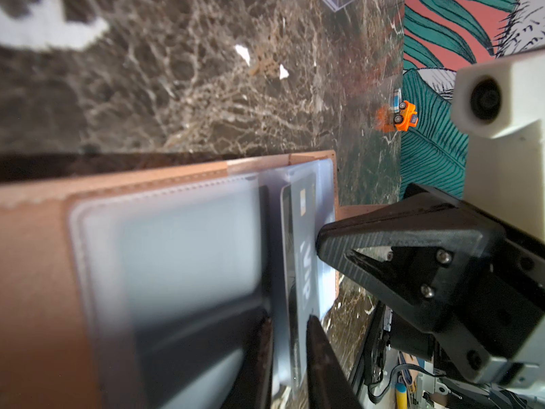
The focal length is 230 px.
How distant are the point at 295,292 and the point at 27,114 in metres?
0.10

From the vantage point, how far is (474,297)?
0.380ft

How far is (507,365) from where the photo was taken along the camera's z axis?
9.9cm

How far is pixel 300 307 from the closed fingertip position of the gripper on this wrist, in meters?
0.02

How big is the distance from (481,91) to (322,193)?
91 millimetres

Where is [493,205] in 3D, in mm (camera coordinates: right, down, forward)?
(126, 1, 121)

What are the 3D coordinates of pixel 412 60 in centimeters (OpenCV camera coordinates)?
(32.6, -31.2, 50.2)

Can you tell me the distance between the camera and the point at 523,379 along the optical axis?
3.93 inches

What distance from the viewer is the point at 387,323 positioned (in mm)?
340

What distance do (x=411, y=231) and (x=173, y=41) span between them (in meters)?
0.12

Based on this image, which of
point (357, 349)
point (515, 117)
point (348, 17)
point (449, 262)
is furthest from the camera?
point (357, 349)

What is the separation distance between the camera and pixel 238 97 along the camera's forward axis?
0.288 ft

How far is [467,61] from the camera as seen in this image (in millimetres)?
445

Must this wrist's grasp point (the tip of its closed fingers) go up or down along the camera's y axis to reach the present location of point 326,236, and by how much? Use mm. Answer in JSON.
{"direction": "up", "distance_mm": 32}

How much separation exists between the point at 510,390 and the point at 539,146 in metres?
0.11

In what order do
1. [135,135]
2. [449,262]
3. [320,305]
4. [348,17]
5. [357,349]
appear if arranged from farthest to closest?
1. [357,349]
2. [348,17]
3. [320,305]
4. [449,262]
5. [135,135]

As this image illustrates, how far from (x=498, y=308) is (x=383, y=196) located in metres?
0.26

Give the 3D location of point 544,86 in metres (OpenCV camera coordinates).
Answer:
(0.111, -0.045, 0.085)

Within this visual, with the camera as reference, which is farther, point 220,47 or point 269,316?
point 269,316

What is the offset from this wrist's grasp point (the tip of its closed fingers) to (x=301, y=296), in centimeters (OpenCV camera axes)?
(0.8, -0.6, 1.6)

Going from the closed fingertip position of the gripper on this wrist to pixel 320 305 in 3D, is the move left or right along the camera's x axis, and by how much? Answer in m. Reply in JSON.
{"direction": "right", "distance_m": 0.022}

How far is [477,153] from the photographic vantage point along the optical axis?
125 mm

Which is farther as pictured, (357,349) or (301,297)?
(357,349)

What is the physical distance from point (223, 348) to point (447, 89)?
63.3 cm

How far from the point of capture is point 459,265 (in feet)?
0.36

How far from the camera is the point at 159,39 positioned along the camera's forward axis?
63 millimetres

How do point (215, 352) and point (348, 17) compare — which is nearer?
point (215, 352)
